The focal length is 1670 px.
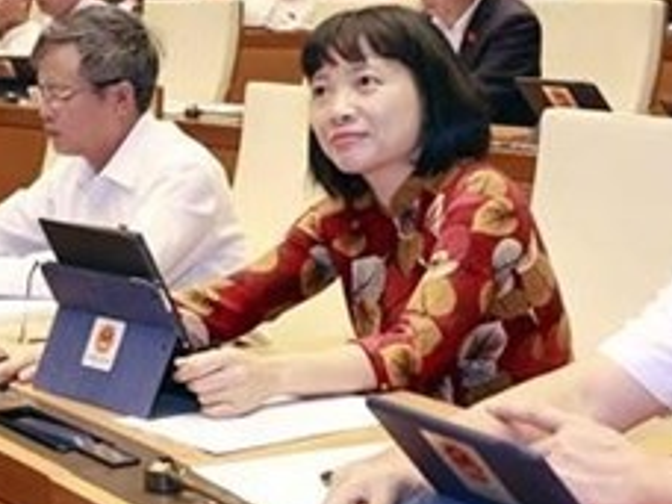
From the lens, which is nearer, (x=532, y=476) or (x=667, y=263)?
(x=532, y=476)

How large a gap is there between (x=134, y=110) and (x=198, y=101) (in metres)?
2.74

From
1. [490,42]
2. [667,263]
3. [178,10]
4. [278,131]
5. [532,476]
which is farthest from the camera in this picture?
[178,10]

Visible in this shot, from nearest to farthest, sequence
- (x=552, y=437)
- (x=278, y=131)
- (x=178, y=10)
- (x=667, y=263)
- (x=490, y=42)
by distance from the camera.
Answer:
(x=552, y=437), (x=667, y=263), (x=278, y=131), (x=490, y=42), (x=178, y=10)

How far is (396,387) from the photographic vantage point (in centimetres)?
183

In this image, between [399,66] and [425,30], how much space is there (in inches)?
2.1

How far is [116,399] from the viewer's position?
1774 mm

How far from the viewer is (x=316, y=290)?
85.5 inches

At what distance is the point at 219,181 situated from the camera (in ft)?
8.25

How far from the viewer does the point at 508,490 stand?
121 cm

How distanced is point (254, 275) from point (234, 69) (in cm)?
338

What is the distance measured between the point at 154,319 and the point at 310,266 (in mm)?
426

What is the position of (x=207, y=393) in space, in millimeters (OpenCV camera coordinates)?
(-134, 147, 1740)

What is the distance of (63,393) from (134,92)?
2.65ft

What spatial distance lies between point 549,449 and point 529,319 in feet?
1.81

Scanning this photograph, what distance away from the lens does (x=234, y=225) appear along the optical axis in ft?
8.43

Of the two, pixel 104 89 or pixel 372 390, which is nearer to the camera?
pixel 372 390

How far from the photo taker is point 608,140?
2.26m

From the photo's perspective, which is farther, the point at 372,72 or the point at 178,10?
the point at 178,10

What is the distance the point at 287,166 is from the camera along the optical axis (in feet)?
9.67

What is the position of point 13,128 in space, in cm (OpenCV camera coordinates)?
(-91, -35, 467)

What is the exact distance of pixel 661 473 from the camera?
54.0 inches

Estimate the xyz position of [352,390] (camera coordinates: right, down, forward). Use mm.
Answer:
(17, 151, 1826)
